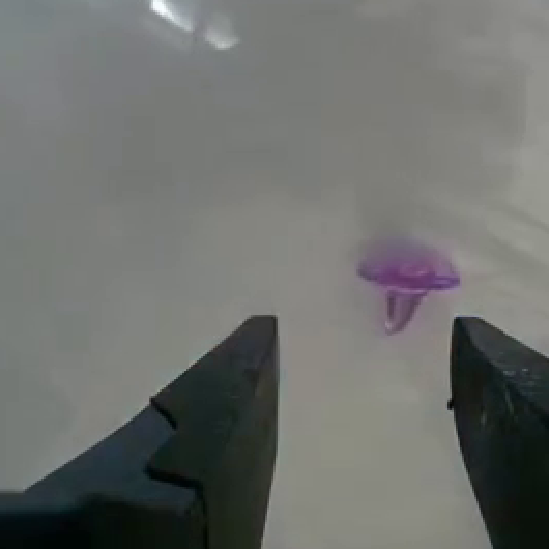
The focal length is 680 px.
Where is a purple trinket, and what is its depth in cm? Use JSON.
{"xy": [398, 276], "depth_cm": 16.7}
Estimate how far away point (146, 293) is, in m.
0.166
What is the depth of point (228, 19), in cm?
14.4
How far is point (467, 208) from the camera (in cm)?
16.2
